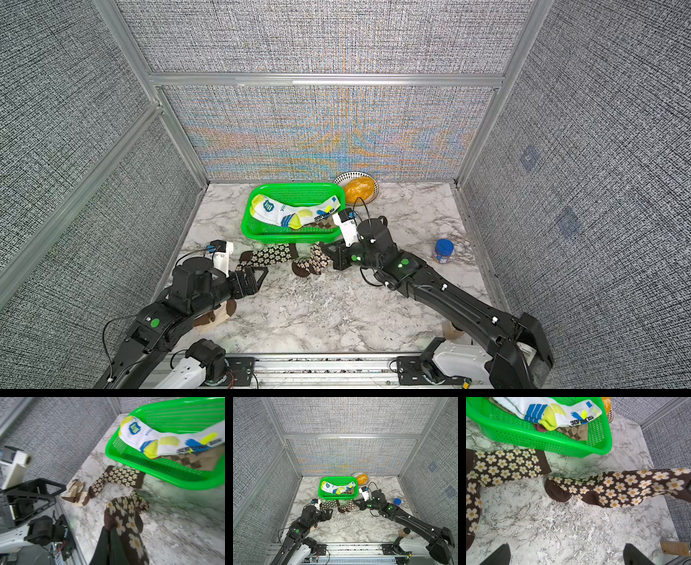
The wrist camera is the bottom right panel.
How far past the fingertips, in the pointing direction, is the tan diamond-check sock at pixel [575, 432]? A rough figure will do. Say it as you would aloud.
Thirty-eight centimetres

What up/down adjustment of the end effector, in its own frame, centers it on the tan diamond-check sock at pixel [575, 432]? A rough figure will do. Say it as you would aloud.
Up four centimetres

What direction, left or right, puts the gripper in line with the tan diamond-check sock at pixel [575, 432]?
Right

